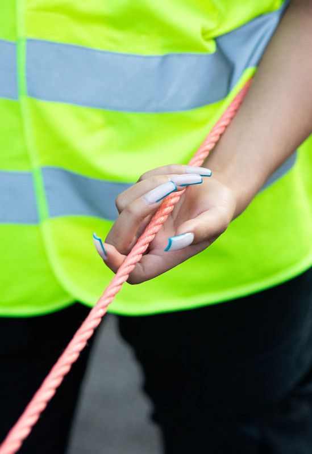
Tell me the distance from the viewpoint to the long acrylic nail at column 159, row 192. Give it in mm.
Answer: 579
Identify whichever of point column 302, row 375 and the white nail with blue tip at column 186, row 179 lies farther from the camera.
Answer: point column 302, row 375
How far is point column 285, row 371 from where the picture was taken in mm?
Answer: 821
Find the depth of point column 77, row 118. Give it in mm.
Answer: 681
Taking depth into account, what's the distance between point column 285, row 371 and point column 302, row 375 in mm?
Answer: 58
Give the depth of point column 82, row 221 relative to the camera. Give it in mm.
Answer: 728
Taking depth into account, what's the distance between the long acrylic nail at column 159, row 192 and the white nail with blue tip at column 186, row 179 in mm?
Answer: 23
